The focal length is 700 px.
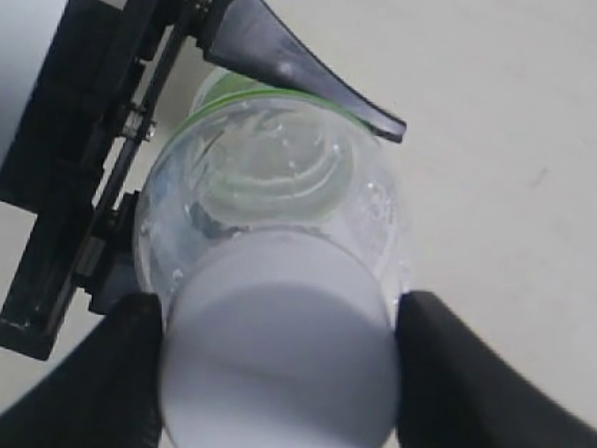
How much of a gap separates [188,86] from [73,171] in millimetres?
139

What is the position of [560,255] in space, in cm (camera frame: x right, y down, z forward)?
(11.9, 1.4, 33.1)

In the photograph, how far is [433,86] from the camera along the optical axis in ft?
1.066

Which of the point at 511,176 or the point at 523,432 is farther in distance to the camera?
the point at 511,176

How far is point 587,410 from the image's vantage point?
34.1 cm

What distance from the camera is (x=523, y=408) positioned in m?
0.083

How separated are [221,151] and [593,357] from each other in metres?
0.242

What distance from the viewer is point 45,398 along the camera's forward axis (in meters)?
0.086

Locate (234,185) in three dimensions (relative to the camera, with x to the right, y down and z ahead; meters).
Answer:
(-0.014, -0.009, 0.157)

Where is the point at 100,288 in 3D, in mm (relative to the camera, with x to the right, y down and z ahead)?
(-59, 19, 212)

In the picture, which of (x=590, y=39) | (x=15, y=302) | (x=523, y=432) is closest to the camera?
(x=523, y=432)

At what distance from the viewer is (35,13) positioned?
12.4 cm

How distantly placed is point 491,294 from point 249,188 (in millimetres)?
211

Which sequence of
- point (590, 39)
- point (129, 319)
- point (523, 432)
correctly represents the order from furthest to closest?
point (590, 39) > point (129, 319) > point (523, 432)

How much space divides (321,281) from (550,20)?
25.4 cm

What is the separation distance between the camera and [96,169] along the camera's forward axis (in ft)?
0.664

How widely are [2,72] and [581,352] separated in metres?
0.292

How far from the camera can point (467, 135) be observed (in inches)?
12.87

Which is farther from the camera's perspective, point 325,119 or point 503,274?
point 503,274

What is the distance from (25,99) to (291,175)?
5.7 centimetres

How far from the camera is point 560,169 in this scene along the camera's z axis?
325mm

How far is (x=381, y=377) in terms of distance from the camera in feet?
0.350

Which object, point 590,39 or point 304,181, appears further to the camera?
point 590,39
